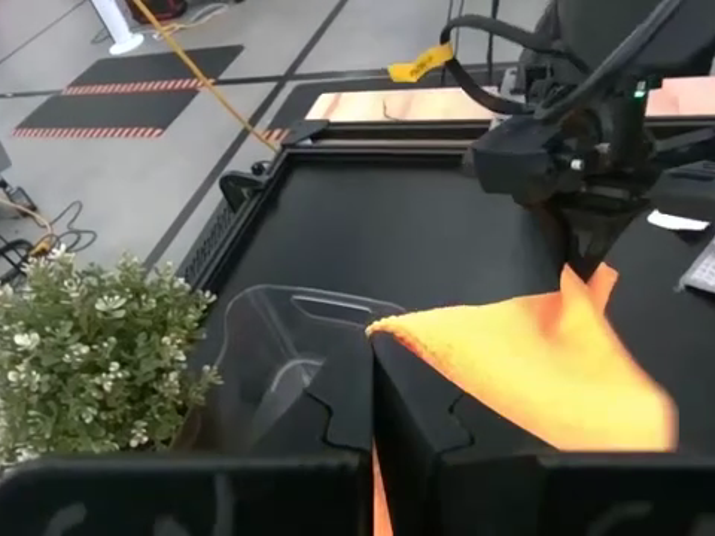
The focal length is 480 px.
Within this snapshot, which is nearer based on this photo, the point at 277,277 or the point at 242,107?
the point at 277,277

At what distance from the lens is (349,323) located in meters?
0.417

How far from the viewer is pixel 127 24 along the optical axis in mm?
3788

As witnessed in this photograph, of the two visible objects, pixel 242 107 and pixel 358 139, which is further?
pixel 242 107

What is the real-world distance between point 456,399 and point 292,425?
2.5cm

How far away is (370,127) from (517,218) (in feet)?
0.878

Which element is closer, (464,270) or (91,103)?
(464,270)

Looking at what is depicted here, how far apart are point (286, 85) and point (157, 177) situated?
0.921m

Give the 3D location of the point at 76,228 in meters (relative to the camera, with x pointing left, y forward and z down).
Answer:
(1.401, 2.303, -0.197)

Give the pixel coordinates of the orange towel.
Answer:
[501, 352]

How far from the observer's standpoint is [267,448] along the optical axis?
5.7 centimetres

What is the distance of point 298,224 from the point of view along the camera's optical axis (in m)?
0.634

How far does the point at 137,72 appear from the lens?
3.407 meters

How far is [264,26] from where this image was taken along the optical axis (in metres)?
3.435

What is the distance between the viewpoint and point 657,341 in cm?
42.6

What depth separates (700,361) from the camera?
1.335ft

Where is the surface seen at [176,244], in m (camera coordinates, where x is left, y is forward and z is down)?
(0.788, 2.043, -0.100)

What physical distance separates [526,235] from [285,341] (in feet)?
0.924
